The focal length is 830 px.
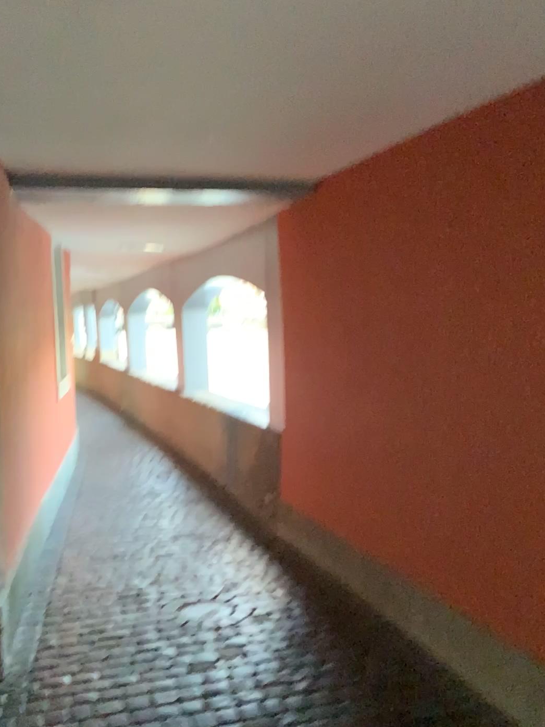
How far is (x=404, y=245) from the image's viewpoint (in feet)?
11.5

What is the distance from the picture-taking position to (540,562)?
2.70m

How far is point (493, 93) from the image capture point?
2690mm

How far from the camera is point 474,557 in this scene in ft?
10.1

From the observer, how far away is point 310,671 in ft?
10.5

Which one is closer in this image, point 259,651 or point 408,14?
point 408,14

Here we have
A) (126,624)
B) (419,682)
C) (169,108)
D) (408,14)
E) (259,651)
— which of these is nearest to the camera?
(408,14)

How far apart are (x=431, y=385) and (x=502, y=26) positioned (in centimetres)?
157

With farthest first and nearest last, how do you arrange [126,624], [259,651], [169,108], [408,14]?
[126,624]
[259,651]
[169,108]
[408,14]

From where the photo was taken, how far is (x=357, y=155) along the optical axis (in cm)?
365

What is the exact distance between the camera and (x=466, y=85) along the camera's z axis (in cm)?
258

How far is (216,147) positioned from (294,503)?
237 centimetres

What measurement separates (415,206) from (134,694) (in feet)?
7.16

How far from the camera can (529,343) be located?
273cm

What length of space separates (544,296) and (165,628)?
216 centimetres

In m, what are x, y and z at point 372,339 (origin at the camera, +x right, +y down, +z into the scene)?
(0.46, -0.11, 3.84)

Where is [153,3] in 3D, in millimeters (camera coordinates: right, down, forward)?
(-261, -792, 1845)

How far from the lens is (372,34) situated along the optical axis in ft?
6.79

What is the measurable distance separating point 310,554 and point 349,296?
1510mm

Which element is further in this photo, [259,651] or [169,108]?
[259,651]

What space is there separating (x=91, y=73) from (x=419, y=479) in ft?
6.71

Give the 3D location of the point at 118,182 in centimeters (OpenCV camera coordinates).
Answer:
(-72, -85, 392)

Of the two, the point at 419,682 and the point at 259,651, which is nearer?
the point at 419,682
